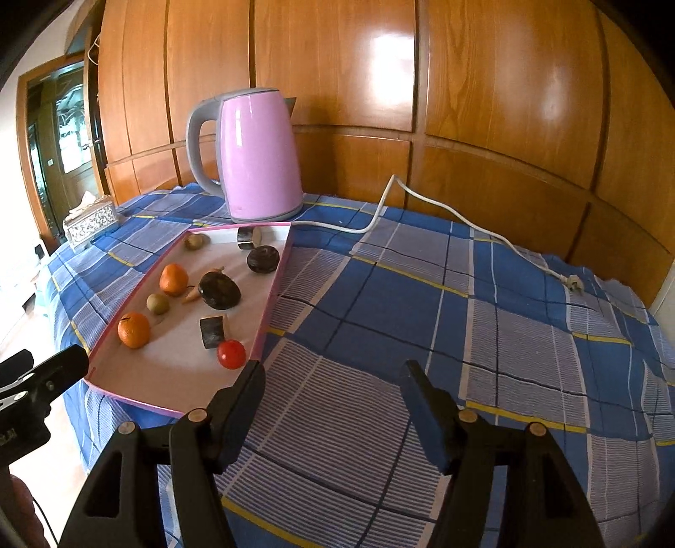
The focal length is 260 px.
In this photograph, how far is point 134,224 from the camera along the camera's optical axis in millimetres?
525

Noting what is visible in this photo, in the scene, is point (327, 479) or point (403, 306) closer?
point (327, 479)

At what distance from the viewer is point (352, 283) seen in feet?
1.024

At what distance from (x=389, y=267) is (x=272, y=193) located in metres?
0.230

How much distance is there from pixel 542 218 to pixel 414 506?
0.530 metres

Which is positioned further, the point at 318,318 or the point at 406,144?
the point at 406,144

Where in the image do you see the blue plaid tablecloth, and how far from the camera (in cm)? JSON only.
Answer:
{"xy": [422, 296], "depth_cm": 30.0}

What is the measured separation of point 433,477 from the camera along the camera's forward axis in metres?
0.143

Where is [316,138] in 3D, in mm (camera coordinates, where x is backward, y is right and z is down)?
(-487, -34, -338)

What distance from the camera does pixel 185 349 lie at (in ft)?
0.745

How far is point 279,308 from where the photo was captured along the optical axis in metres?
0.273

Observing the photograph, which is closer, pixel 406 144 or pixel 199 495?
pixel 199 495

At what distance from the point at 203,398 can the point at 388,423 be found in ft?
0.502

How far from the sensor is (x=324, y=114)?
448 millimetres

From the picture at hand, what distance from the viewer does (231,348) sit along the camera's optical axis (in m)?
0.204

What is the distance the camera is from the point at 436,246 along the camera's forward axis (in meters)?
0.389

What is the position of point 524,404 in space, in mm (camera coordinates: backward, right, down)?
(-183, 185, 106)

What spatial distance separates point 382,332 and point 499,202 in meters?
0.380
